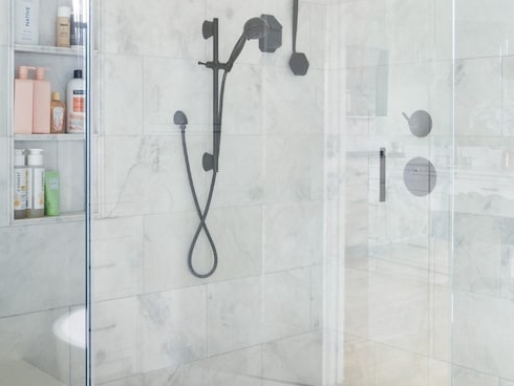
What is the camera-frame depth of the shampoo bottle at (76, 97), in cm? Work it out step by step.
Edges: (75, 69), (75, 133)
True size parallel to the image plane ≈ 11.1 cm
Apparent size = 133 - 69 = 64 px
Focal length ≈ 760 px
Depth = focal length * true size / apparent size = 760 * 11.1 / 64 = 131.8 cm
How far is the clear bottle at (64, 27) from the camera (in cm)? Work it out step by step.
Edges: (63, 6), (63, 48)
True size parallel to the image plane ≈ 7.6 cm
Apparent size = 48 - 6 = 42 px
Depth = focal length * true size / apparent size = 760 * 7.6 / 42 = 137.5 cm
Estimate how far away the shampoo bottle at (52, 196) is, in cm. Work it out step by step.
Edges: (52, 170), (52, 216)
True size parallel to the image plane ≈ 9.0 cm
Apparent size = 216 - 170 = 46 px
Depth = focal length * true size / apparent size = 760 * 9.0 / 46 = 148.7 cm
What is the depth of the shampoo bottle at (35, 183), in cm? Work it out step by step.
Edges: (35, 148), (35, 217)
True size parallel to the image plane ≈ 13.7 cm
Apparent size = 217 - 148 = 69 px
Depth = focal length * true size / apparent size = 760 * 13.7 / 69 = 150.9 cm
